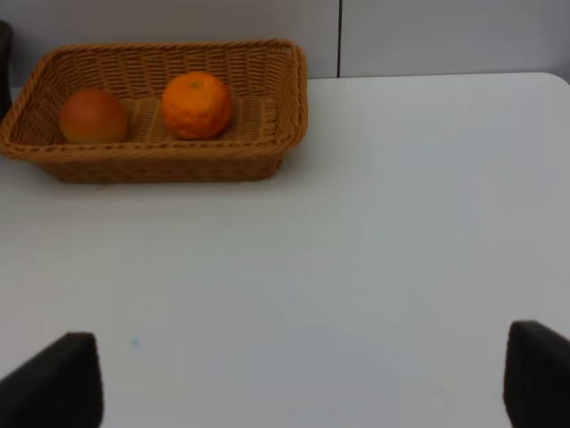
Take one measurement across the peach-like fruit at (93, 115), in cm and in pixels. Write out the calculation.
Physical size ≈ 6.5 cm
Endpoints: (60, 115), (127, 115)
Apparent size = 127 − 60 = 67 px
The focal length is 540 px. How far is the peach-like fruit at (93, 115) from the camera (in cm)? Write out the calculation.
Distance = focal length × physical size ÷ apparent size = 540 × 6.5 ÷ 67 = 52.4 cm
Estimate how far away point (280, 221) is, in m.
0.51
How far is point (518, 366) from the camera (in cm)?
11.6
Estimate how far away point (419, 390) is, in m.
0.39
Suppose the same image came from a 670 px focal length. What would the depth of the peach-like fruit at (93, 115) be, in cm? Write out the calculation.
Distance = focal length × physical size ÷ apparent size = 670 × 6.5 ÷ 67 = 65.0 cm
